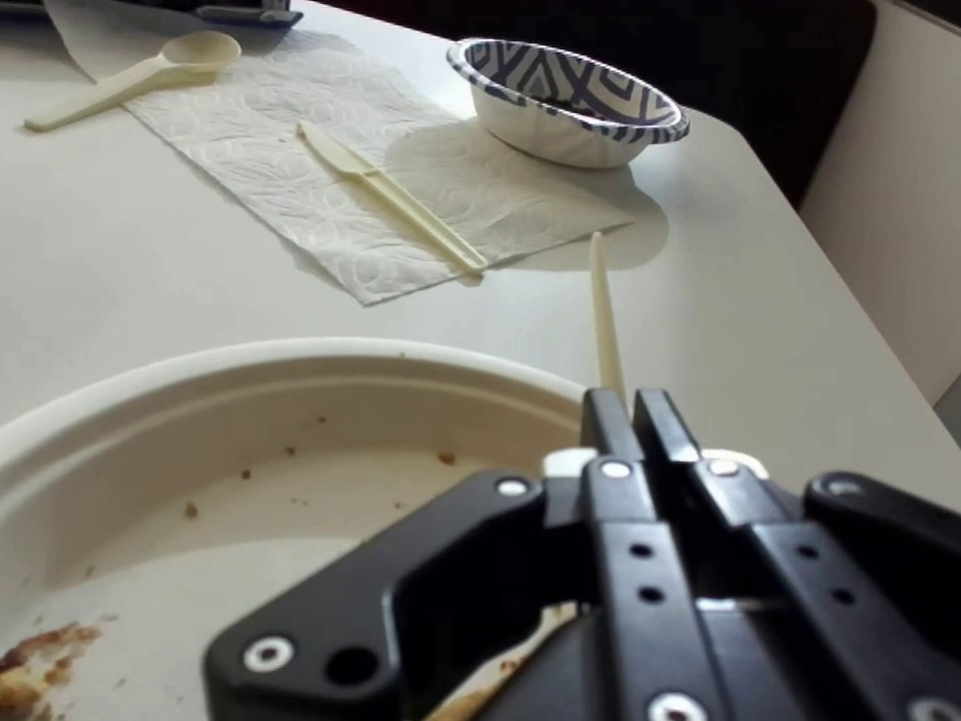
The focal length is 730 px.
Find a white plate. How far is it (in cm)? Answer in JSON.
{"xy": [284, 366], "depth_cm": 18.5}
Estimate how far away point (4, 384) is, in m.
0.191
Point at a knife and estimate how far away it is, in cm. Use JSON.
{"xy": [405, 210], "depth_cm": 31.8}
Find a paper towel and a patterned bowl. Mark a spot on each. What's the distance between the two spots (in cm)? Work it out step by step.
Paper towel: at (244, 150), depth: about 33.2 cm
Patterned bowl: at (535, 124), depth: about 39.4 cm
Gap across the image: about 13.9 cm
Depth gap = 39.4 - 33.2 = 6.2 cm
Straight-line distance = sqrt(gap across the image^2 + depth gap^2) = sqrt(13.9^2 + 6.2^2) = 15.2 cm
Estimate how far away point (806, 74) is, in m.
1.079
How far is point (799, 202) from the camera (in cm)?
121.2
